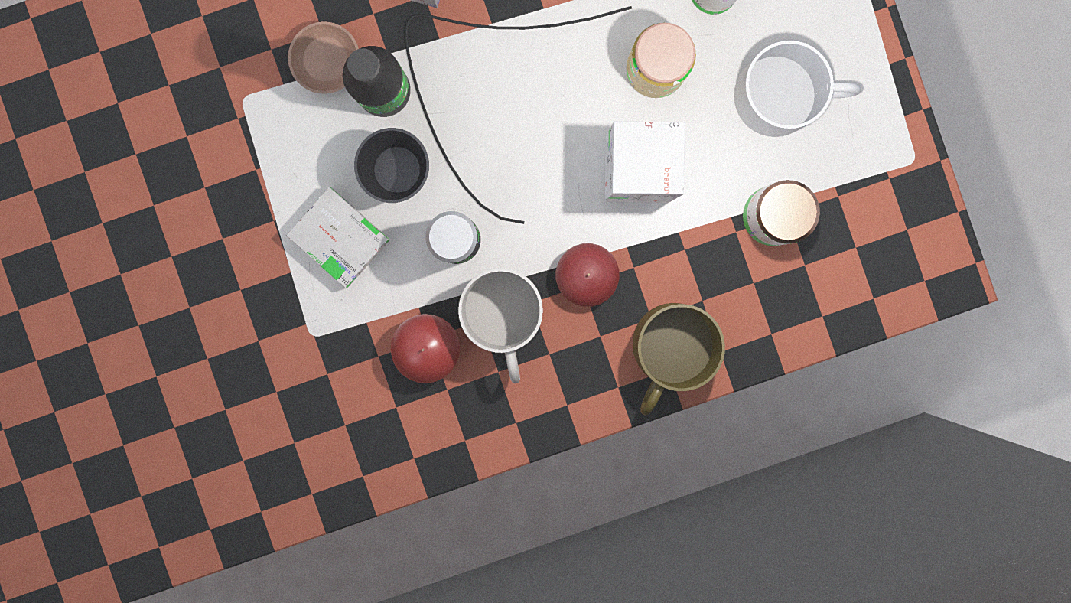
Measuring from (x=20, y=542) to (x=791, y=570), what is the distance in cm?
84.4

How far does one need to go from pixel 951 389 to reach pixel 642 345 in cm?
85.8

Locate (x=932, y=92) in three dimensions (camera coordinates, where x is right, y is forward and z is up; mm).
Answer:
(593, 2606, 311)

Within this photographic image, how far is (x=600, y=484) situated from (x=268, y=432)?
2.626 ft

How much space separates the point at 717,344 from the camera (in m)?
1.872

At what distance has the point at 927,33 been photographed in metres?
2.605

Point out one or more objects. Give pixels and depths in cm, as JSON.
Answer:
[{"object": "bowl", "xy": [320, 57], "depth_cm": 191.7}, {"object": "mug", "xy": [501, 313], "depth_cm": 192.1}]

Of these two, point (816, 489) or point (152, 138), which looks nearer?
point (152, 138)

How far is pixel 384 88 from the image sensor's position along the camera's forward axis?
5.778ft

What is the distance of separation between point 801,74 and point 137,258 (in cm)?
75.8

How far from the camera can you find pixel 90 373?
1926 millimetres

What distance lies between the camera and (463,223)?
1789 millimetres

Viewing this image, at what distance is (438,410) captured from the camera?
6.320 feet

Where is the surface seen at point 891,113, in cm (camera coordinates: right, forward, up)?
(39.2, 192.2, 20.7)

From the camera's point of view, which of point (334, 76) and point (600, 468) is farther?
point (600, 468)

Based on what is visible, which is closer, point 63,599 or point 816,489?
point 63,599

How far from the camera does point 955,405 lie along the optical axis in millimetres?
2612

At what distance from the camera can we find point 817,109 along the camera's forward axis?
6.120 ft
